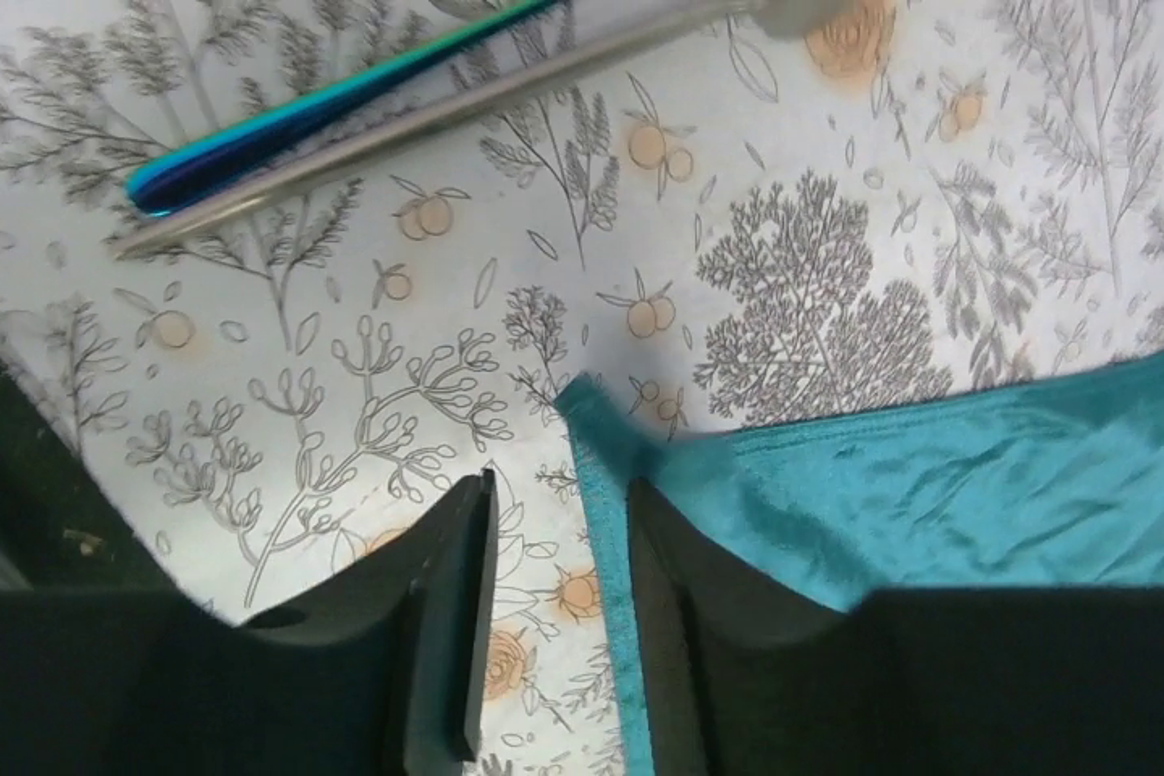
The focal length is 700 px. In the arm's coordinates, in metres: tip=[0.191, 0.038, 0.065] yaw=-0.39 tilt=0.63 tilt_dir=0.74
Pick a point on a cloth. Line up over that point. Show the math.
Cloth: at (1066, 480)
Spot straight below the gripper: (503, 405)
Error right in the image ~ 0.229 m
Error up in the image ~ -0.053 m
Image right, in the arm's axes = (cos(yaw), sin(yaw)) = (cos(-0.39), sin(-0.39)) = (0.925, -0.380)
Image up, in the arm's axes = (-sin(yaw), cos(yaw)) = (0.380, 0.925)
Move = error right * image right + error up * image up = 0.229 * (0.925, -0.380) + (-0.053) * (0.380, 0.925) = (0.192, -0.136) m
New position = tip + move = (0.191, 0.038) + (0.192, -0.136) = (0.383, -0.098) m
Distance to move = sqrt(0.192**2 + (-0.136)**2) = 0.235 m
Lined up already (within 0.02 m)? 0.235 >= 0.02, so no
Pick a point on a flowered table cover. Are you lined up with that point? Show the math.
Flowered table cover: at (904, 209)
Spot straight below the gripper: (503, 405)
Error right in the image ~ 0.129 m
Error up in the image ~ 0.053 m
Image right, in the arm's axes = (cos(yaw), sin(yaw)) = (cos(-0.39), sin(-0.39)) = (0.925, -0.380)
Image up, in the arm's axes = (-sin(yaw), cos(yaw)) = (0.380, 0.925)
Move = error right * image right + error up * image up = 0.129 * (0.925, -0.380) + 0.053 * (0.380, 0.925) = (0.139, 0.000) m
New position = tip + move = (0.191, 0.038) + (0.139, 0.000) = (0.330, 0.038) m
Distance to move = sqrt(0.139**2 + 0.000**2) = 0.139 m
Lined up (within 0.02 m)? 0.139 >= 0.02, so no
